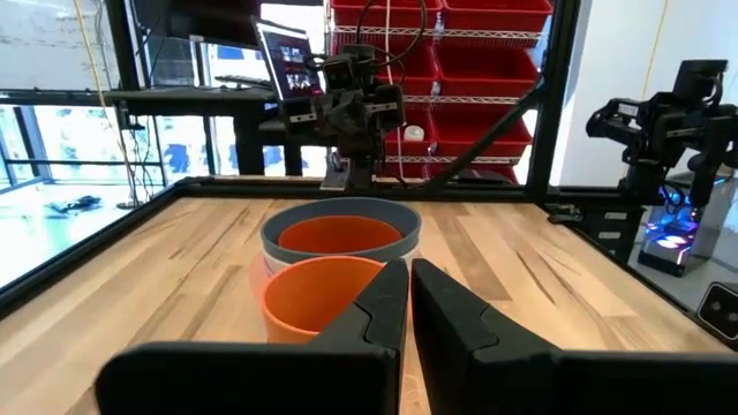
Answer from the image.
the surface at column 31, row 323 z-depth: 0.37 meters
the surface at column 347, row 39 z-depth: 2.03 meters
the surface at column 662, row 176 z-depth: 0.77 meters
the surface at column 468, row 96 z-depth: 2.23 meters
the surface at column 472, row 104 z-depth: 2.26 meters
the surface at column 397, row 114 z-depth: 0.61 meters
